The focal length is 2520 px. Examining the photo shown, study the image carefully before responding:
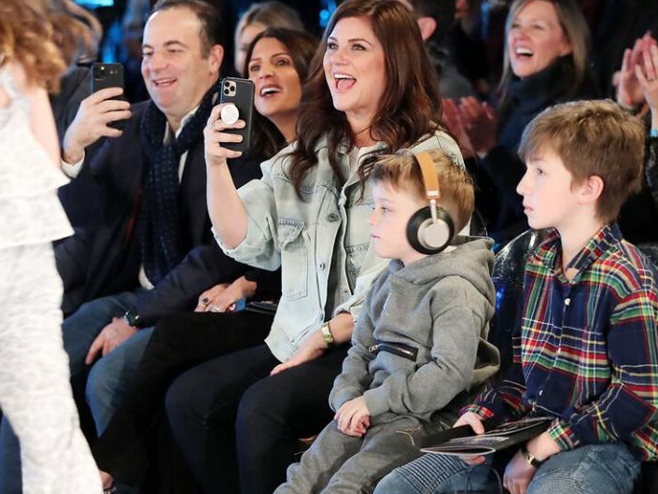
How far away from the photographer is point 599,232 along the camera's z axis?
5405mm

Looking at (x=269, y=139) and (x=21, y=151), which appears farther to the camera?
(x=269, y=139)

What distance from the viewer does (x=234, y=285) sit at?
297 inches

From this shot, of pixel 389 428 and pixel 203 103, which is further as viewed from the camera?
pixel 203 103

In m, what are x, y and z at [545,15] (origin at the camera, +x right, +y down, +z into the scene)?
(0.73, -0.79, 8.55)

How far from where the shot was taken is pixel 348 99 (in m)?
6.66

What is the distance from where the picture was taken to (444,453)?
5061 mm

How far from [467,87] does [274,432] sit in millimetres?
3378

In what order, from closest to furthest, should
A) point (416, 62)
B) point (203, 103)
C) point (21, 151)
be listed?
point (21, 151), point (416, 62), point (203, 103)

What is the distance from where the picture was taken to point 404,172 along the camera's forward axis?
5.81 metres

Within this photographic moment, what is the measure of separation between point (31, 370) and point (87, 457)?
0.78 feet

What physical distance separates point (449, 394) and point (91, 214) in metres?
2.93

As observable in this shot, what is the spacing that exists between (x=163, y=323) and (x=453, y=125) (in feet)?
5.88

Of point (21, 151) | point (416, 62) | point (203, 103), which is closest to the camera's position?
point (21, 151)

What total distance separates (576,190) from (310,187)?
150 centimetres

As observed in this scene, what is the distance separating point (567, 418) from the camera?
5258 mm

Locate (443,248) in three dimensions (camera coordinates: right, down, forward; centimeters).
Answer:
(26, 0, 574)

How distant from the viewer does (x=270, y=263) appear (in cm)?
713

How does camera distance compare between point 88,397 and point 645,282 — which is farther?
point 88,397

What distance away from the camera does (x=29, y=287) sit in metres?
4.99

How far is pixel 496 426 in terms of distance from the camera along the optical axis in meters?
5.44

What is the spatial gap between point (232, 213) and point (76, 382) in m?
1.26

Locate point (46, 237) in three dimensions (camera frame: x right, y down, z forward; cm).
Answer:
(-56, -2, 499)
